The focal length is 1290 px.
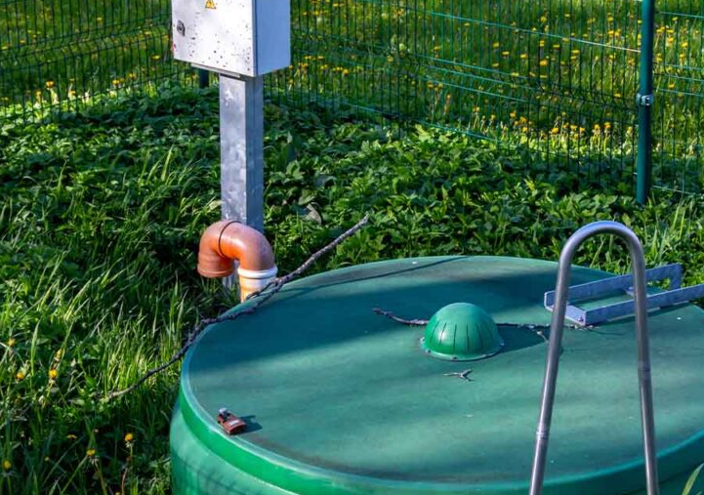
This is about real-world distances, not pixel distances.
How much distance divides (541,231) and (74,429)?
2.23 metres

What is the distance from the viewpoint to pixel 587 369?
3.92 metres

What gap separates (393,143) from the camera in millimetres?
6455

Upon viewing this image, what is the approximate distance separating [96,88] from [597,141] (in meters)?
3.11

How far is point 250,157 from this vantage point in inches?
197

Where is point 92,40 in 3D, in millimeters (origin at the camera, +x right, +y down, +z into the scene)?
(-1467, -1170, 7328)

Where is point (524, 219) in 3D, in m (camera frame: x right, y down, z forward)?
(0.76, -0.12, 5.66)

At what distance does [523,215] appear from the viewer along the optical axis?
18.7 feet

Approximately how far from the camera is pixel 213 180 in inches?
242

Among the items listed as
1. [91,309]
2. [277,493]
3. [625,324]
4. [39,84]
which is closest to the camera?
[277,493]

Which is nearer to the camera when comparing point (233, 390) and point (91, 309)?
point (233, 390)

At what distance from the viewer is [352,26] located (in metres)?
8.79

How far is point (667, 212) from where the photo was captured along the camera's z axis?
5778mm

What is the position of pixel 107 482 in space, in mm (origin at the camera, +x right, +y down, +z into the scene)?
(-780, 752, 4167)

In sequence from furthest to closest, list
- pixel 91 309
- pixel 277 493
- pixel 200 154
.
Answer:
1. pixel 200 154
2. pixel 91 309
3. pixel 277 493

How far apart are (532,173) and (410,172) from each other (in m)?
0.62

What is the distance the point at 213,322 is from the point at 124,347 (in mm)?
541

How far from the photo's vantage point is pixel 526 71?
25.1ft

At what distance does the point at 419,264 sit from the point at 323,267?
0.82 meters

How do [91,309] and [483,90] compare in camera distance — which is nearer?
[91,309]

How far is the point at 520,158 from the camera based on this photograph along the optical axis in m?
6.26

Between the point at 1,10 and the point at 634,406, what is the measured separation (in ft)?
25.7

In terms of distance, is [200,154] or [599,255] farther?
[200,154]
